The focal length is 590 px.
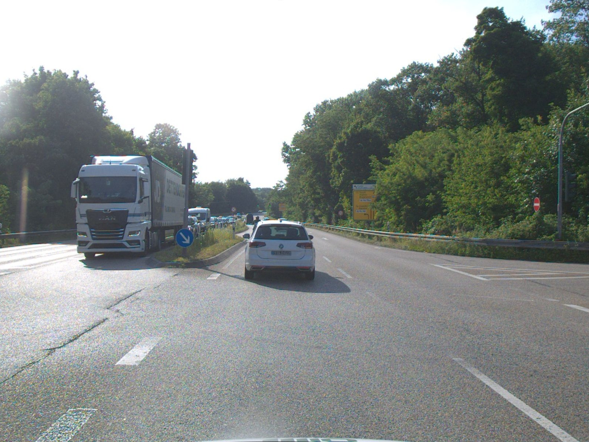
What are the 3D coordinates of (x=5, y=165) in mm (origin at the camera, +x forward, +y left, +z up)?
(50195, 24746, 4476)

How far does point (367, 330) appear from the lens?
27.0 feet

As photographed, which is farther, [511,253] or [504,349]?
[511,253]

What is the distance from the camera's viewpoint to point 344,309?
33.5 feet

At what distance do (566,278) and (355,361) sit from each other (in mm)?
12518

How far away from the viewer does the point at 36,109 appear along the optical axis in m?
55.6

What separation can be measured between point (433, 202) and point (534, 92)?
51.7ft

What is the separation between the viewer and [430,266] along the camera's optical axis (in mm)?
19982

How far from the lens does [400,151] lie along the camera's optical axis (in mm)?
61240

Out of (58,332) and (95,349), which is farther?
(58,332)

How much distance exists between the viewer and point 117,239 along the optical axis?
2224cm

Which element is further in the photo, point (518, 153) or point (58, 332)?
point (518, 153)

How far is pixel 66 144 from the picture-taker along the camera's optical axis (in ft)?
179

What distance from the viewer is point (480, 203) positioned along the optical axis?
35.1 m

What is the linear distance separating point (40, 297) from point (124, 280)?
3.06 m

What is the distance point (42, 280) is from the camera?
14643mm

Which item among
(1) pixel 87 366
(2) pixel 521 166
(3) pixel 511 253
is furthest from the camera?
(2) pixel 521 166

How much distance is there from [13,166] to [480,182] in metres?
39.0

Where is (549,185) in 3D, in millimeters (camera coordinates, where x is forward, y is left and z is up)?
(30127, -12758, 1696)

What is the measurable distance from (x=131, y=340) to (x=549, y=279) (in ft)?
41.9

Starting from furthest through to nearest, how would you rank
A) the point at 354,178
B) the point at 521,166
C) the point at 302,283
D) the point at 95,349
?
1. the point at 354,178
2. the point at 521,166
3. the point at 302,283
4. the point at 95,349

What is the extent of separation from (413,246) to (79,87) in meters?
38.4

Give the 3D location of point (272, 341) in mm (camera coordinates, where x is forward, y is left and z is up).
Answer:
(7342, 277, -1420)
